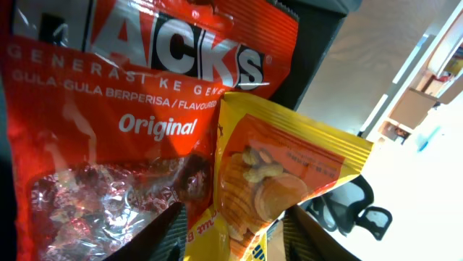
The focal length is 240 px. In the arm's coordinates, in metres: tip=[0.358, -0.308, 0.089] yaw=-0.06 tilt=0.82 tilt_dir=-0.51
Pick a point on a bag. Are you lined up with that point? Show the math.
Bag: pixel (288, 158)
Spot straight below the gripper: (186, 168)
Gap right in the picture ≈ 0.030 m
Gap up in the picture ≈ 0.013 m
Picture right, in the arm's axes = (cos(yaw), sin(yaw)) = (cos(-0.06), sin(-0.06)) = (0.998, -0.060)
Picture up, in the arm's axes = (-sin(yaw), cos(yaw)) = (0.060, 0.998)
Move = gap right * picture right + gap up * picture up = 0.030 * (0.998, -0.060) + 0.013 * (0.060, 0.998) = (0.031, 0.011) m
New position = tip + move = (0.358, -0.308) + (0.031, 0.011) = (0.389, -0.297) m
Distance to move = sqrt(0.031^2 + 0.011^2) = 0.033 m
Lined up (within 0.02 m)? 0.033 >= 0.02, so no
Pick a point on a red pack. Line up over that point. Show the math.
Red pack: pixel (121, 67)
Spot straight below the gripper: (186, 168)
Gap right in the picture ≈ -0.010 m
Gap up in the picture ≈ 0.052 m
Picture right, in the arm's axes = (cos(yaw), sin(yaw)) = (cos(-0.06), sin(-0.06)) = (0.998, -0.060)
Picture up, in the arm's axes = (-sin(yaw), cos(yaw)) = (0.060, 0.998)
Move = gap right * picture right + gap up * picture up = -0.010 * (0.998, -0.060) + 0.052 * (0.060, 0.998) = (-0.007, 0.052) m
New position = tip + move = (0.358, -0.308) + (-0.007, 0.052) = (0.351, -0.256) m
Distance to move = sqrt((-0.007)^2 + 0.052^2) = 0.052 m
Already lined up (within 0.02 m)? 0.052 >= 0.02, so no
